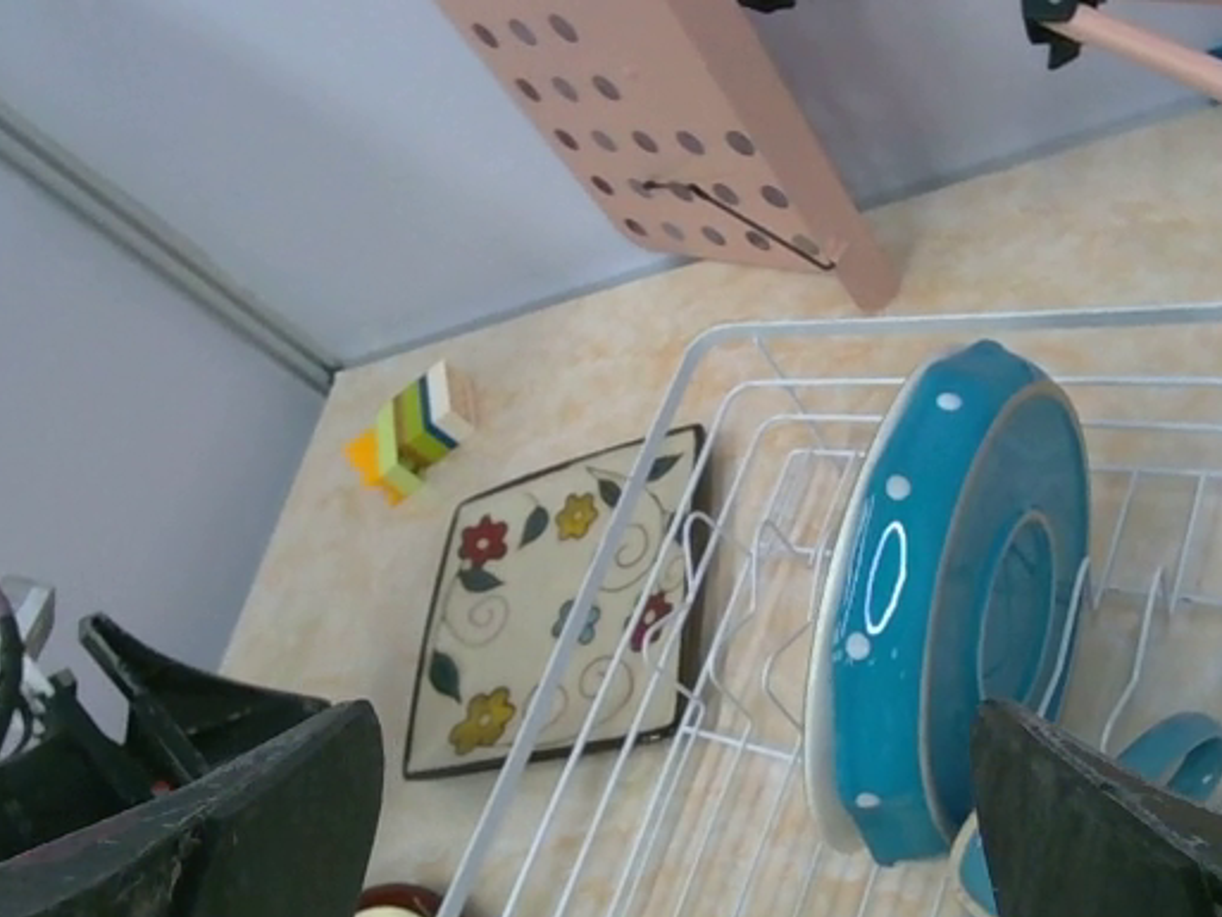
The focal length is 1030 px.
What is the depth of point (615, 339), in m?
0.774
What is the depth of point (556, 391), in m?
0.784
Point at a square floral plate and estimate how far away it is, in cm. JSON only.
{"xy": [522, 525], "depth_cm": 70.9}
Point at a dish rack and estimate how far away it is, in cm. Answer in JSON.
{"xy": [649, 863], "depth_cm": 54.3}
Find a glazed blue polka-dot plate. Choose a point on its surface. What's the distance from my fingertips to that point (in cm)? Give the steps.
Where the fingertips would meet: pixel (676, 721), depth ≈ 14.9 cm
Glazed blue polka-dot plate: pixel (944, 629), depth ≈ 31.6 cm
Forward = object depth - fingertip depth = 31.6 - 14.9 = 16.7 cm
Right of the fingertips ≈ 7.8 cm
Down from the fingertips ≈ -0.5 cm
Total distance = √(forward² + right² + down²) = √(16.7² + 7.8² + (-0.5)²) = 18.4 cm
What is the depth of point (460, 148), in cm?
75.7
